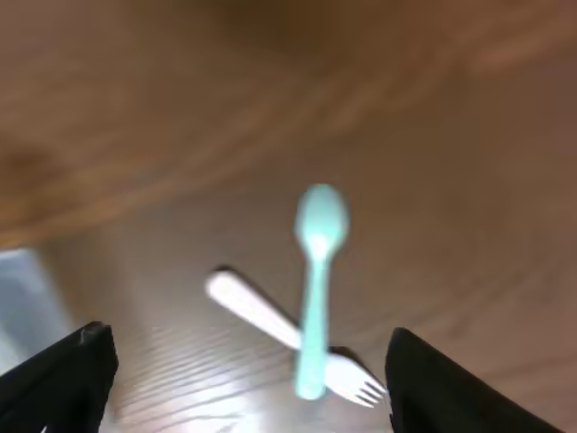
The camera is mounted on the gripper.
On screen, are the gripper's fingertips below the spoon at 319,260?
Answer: Yes
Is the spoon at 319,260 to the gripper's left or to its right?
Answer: Right
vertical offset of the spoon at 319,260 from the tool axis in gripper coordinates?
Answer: Down: 3.2 in
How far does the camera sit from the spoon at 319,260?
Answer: 11.5 in
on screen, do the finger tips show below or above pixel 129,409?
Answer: Above
